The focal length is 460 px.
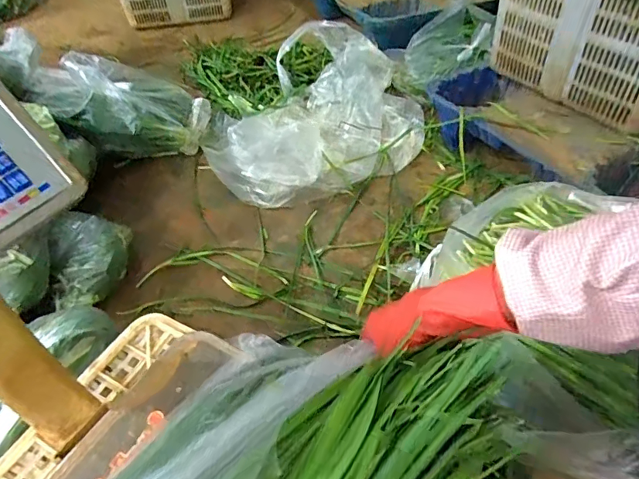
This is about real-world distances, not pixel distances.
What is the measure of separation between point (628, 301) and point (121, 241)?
0.750 m

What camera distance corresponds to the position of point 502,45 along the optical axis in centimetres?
97.7

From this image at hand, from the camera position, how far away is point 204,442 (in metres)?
0.351

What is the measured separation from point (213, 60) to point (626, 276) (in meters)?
1.204

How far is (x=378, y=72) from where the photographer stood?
112.3cm

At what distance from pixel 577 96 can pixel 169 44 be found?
1218 mm

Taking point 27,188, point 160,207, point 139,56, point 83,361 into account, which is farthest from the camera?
point 139,56

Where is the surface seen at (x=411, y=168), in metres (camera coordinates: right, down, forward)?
(0.205, -0.160, 1.028)

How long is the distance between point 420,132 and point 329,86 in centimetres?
24.4

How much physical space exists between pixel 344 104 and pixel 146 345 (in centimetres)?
72.5

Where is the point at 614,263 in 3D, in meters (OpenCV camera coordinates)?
(0.197, 0.016, 0.306)

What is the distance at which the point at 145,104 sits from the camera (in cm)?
101.1

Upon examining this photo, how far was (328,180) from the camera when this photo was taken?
0.979m

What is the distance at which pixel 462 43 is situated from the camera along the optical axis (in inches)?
44.65

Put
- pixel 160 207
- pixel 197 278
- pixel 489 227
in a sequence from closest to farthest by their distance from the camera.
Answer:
pixel 489 227 < pixel 197 278 < pixel 160 207

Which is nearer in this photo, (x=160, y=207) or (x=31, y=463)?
(x=31, y=463)

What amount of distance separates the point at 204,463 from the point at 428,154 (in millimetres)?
858

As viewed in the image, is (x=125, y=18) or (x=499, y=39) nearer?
(x=499, y=39)

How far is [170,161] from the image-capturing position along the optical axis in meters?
1.010

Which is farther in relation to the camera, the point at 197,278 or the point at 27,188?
the point at 197,278

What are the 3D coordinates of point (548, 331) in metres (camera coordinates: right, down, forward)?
(0.173, 0.070, 0.347)

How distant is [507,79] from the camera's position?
1.038 m

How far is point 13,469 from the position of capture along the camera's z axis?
1.640ft
